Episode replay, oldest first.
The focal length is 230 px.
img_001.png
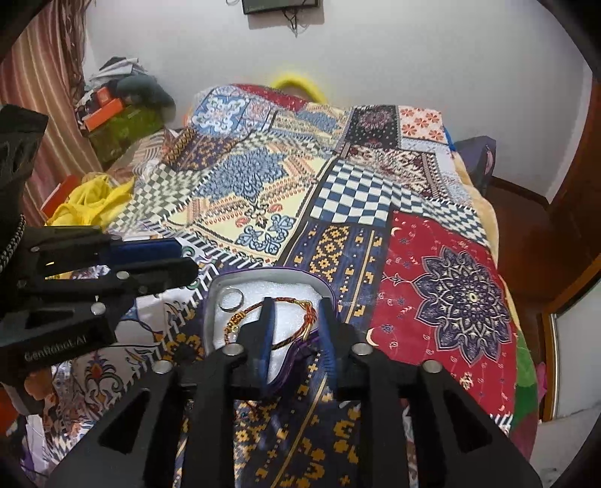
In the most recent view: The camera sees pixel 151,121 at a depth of 126.2 cm.
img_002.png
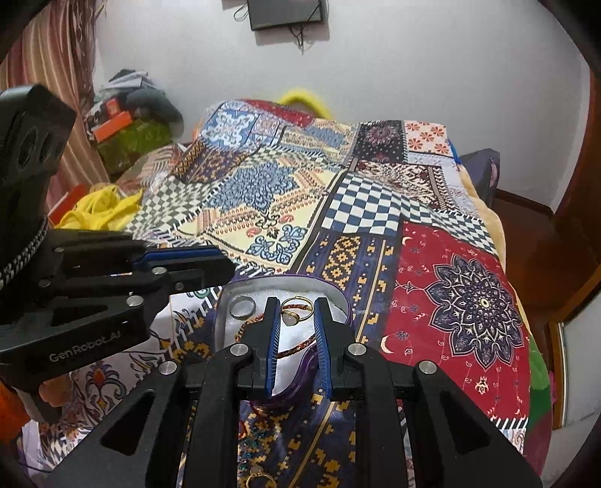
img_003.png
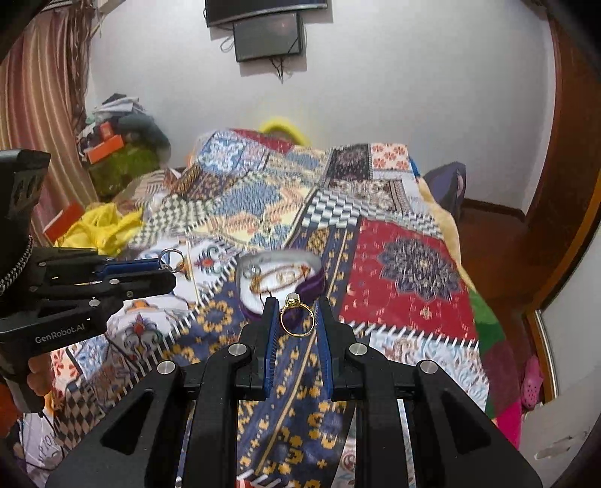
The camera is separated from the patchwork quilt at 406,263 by 25.9 cm.
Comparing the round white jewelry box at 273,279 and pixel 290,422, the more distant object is the round white jewelry box at 273,279.
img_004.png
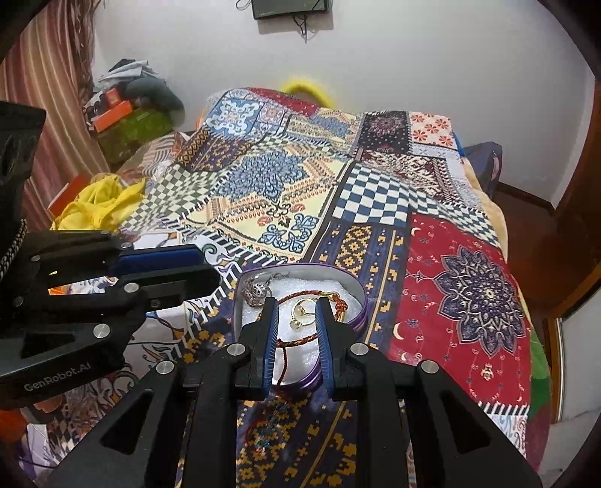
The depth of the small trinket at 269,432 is 12.0 cm.
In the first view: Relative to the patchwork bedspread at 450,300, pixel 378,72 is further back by 74.0 cm.
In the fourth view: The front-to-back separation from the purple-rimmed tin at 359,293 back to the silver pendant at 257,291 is 2.3 cm.
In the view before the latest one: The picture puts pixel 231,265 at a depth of 30.3 cm.
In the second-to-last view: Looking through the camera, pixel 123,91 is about 116.0 cm away.
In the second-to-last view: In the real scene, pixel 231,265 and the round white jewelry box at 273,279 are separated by 8.5 cm, point to point.
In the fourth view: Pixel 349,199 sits 26.3 cm from the camera.
